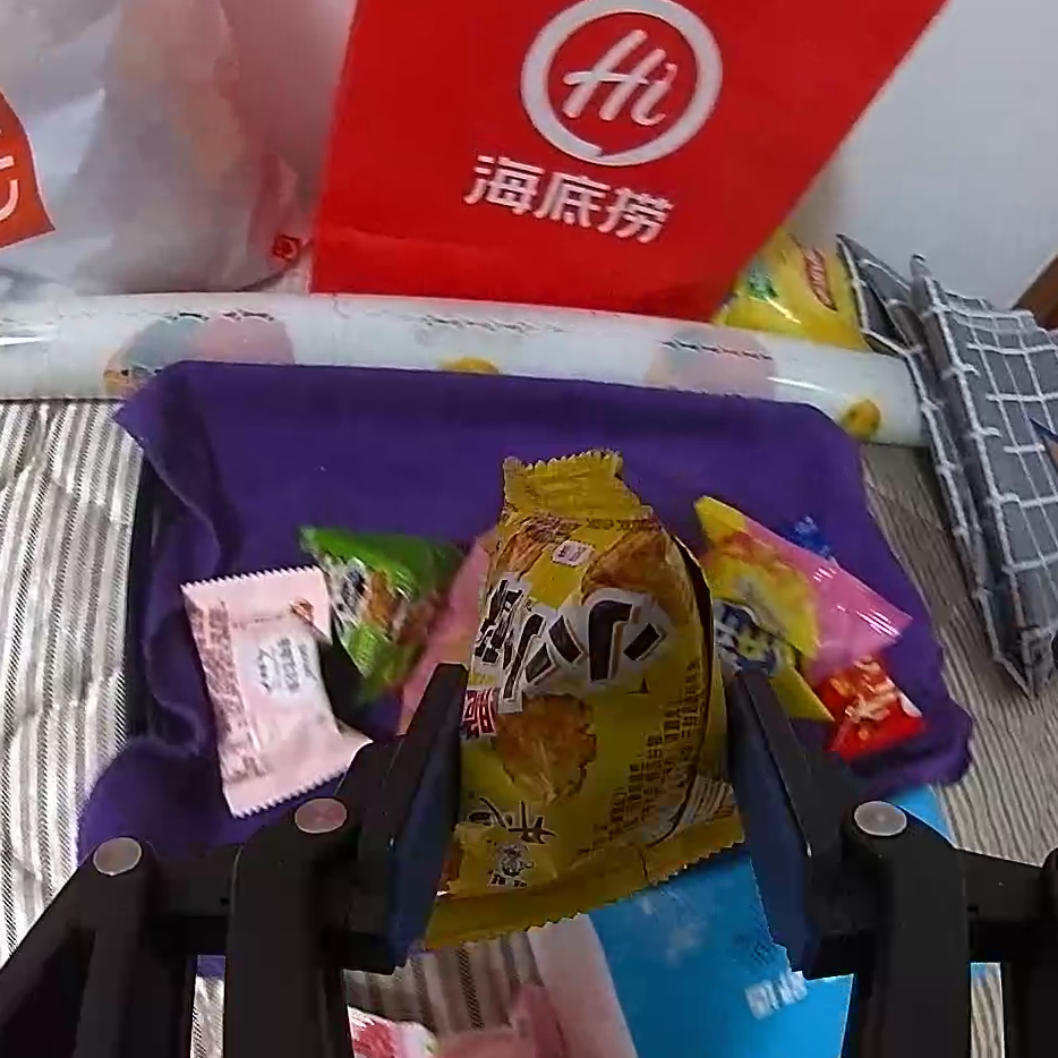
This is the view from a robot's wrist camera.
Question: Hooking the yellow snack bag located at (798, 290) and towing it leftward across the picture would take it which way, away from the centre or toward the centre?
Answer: Toward the centre.

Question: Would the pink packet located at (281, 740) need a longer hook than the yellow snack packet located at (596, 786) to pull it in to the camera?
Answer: Yes.

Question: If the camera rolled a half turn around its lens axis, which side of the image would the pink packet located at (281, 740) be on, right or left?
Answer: Right.

